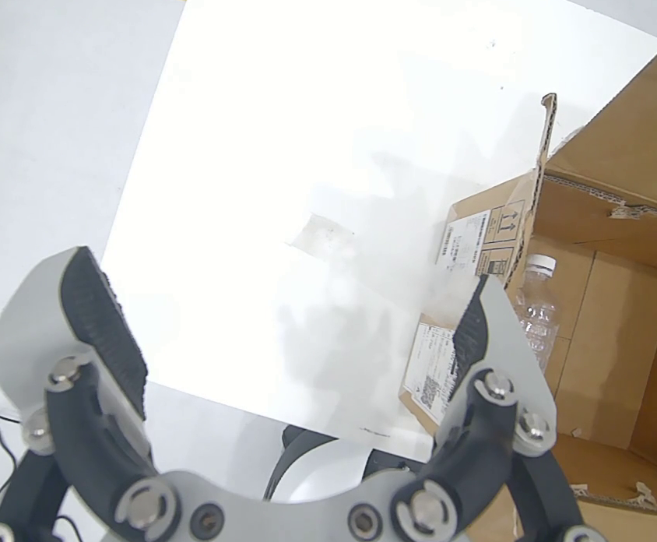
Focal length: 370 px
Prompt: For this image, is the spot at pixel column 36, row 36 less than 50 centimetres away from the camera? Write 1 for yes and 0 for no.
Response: 0

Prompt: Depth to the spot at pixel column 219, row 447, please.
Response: About 100.2 centimetres from the camera.

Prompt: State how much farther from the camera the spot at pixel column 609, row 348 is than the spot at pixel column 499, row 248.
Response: About 15.3 centimetres.

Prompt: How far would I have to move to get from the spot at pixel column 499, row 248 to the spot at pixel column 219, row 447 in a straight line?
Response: Around 95.6 centimetres, point to point.

